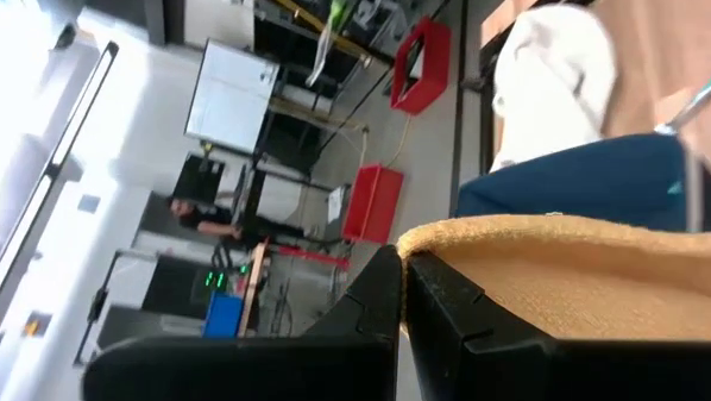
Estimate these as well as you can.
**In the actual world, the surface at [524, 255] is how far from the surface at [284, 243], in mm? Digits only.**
3248

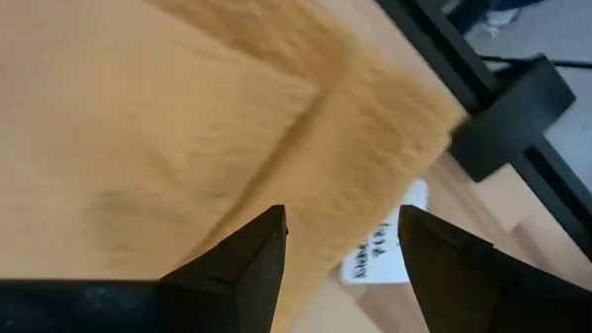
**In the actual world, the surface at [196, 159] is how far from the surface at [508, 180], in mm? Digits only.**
147

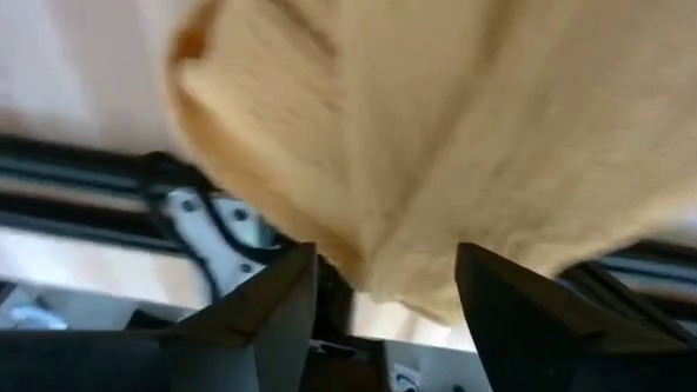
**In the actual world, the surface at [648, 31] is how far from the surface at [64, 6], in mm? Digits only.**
227

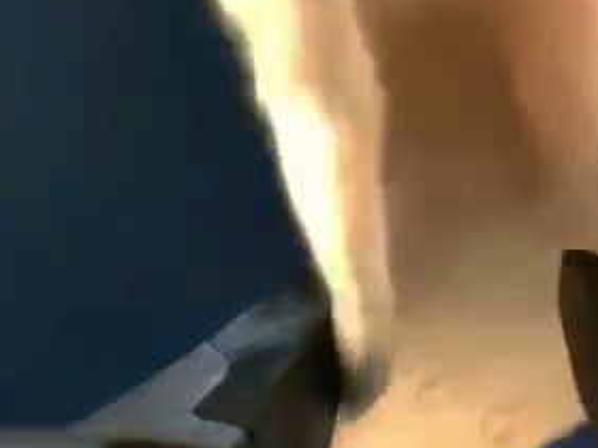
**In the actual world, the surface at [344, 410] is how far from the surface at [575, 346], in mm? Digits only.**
34

